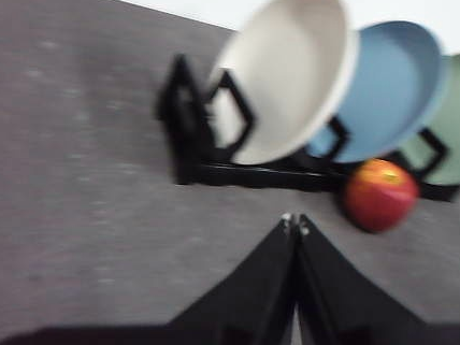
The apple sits 0.376 metres from the gripper's fingertips.
